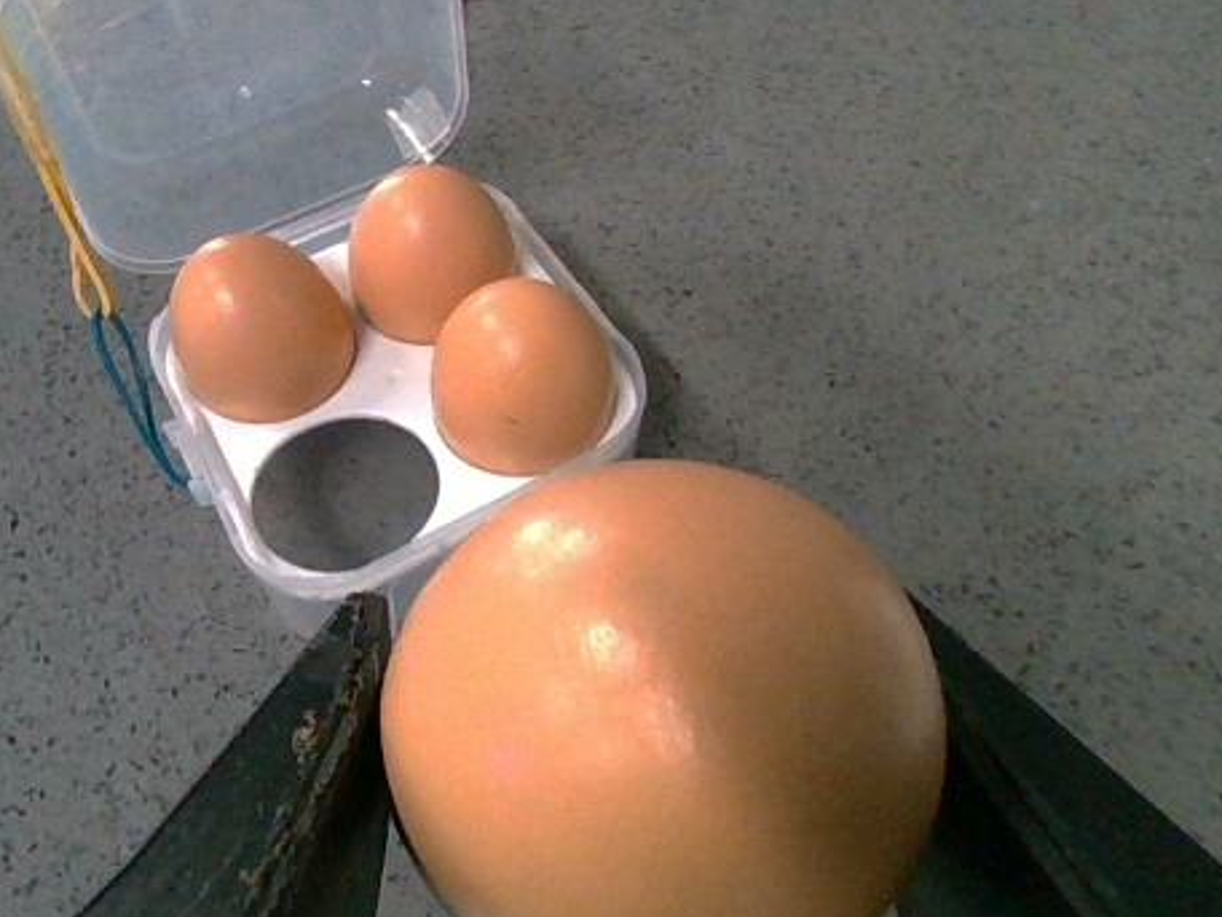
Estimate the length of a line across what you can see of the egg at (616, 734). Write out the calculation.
Real size ≈ 4.1 cm
Opposite edges: (381, 734), (944, 734)
Size in pixels = 944 - 381 = 563 px
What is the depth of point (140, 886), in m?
0.06
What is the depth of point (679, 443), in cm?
27.8
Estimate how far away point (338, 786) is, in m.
0.08
